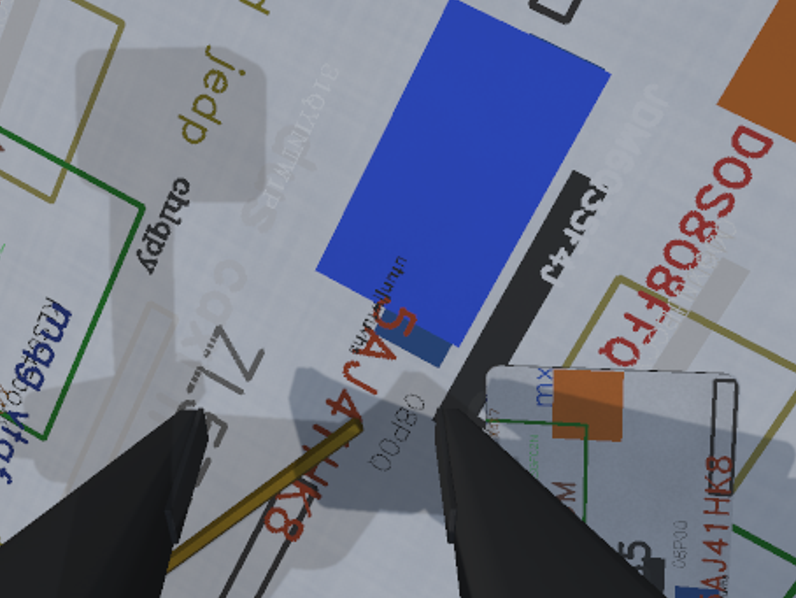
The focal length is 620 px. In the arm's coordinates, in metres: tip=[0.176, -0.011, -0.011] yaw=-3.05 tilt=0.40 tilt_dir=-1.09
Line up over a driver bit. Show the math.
Driver bit: at (265, 491)
Spot straight below the gripper: (342, 382)
Error right in the image ≈ -0.019 m
Error up in the image ≈ -0.027 m
Image right, in the arm's axes = (cos(yaw), sin(yaw)) = (cos(-3.05), sin(-3.05)) = (-0.996, -0.091)
Image up, in the arm's axes = (-sin(yaw), cos(yaw)) = (0.091, -0.996)
Move = error right × image right + error up × image up = -0.019 × (-0.996, -0.091) + (-0.027) × (0.091, -0.996) = (0.016, 0.029) m
Goal = tip + move = (0.176, -0.011) + (0.016, 0.029) = (0.192, 0.018) m
Distance to move = √(0.016² + 0.029²) = 0.033 m
Lined up before moving (within 0.02 m)? 0.033 ≥ 0.02, so no
